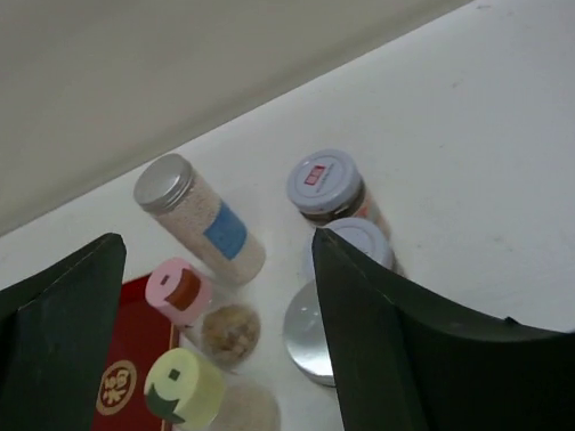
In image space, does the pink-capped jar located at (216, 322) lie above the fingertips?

no

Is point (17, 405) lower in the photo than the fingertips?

yes

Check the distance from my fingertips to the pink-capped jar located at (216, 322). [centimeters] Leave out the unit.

31.3

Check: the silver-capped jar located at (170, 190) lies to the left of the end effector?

yes

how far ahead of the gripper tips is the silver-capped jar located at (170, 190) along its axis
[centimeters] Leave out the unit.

16.0

